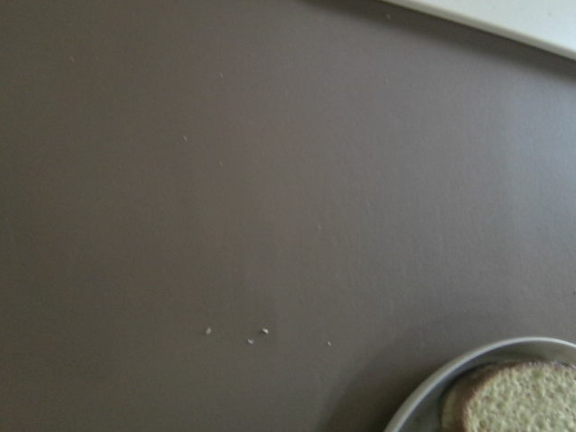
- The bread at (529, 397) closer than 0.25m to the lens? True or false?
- True.
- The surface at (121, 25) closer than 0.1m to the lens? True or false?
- False.
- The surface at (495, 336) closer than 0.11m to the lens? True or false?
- False.
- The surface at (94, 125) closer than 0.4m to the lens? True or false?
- True.
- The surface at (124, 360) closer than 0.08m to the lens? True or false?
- False.
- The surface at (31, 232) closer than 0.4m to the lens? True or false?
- True.
